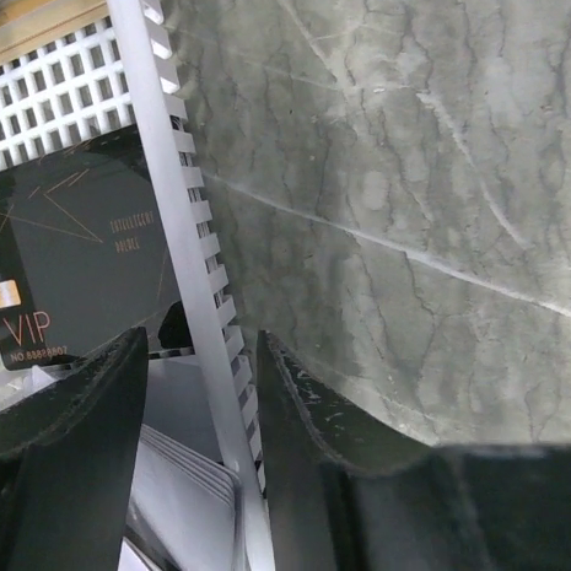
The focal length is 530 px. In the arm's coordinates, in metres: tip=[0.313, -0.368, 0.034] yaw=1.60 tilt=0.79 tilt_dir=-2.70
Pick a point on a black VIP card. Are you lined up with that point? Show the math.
Black VIP card: at (60, 221)
Where the gripper would land, going straight down: (205, 339)
Offset right in the image ≈ -0.049 m
Offset up in the image ≈ 0.031 m
Image right, in the arm's axes = (cos(yaw), sin(yaw)) = (cos(1.60), sin(1.60)) = (-0.029, 1.000)
Image up, in the arm's axes = (-sin(yaw), cos(yaw)) = (-1.000, -0.029)
Move = offset right * image right + offset up * image up = -0.049 * (-0.029, 1.000) + 0.031 * (-1.000, -0.029) = (-0.030, -0.050) m
Target = tip + move = (0.313, -0.368) + (-0.030, -0.050) = (0.283, -0.418) m
Length of the move = sqrt((-0.030)^2 + (-0.050)^2) = 0.058 m
Lined up (within 0.02 m)? 0.058 >= 0.02, so no
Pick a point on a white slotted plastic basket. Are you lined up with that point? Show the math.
White slotted plastic basket: at (92, 85)
Where the gripper would land, going straight down: (205, 339)
Offset right in the image ≈ -0.041 m
Offset up in the image ≈ 0.072 m
Image right, in the arm's axes = (cos(yaw), sin(yaw)) = (cos(1.60), sin(1.60)) = (-0.029, 1.000)
Image up, in the arm's axes = (-sin(yaw), cos(yaw)) = (-1.000, -0.029)
Move = offset right * image right + offset up * image up = -0.041 * (-0.029, 1.000) + 0.072 * (-1.000, -0.029) = (-0.071, -0.043) m
Target = tip + move = (0.313, -0.368) + (-0.071, -0.043) = (0.242, -0.411) m
Length of the move = sqrt((-0.071)^2 + (-0.043)^2) = 0.083 m
Lined up (within 0.02 m)? 0.083 >= 0.02, so no
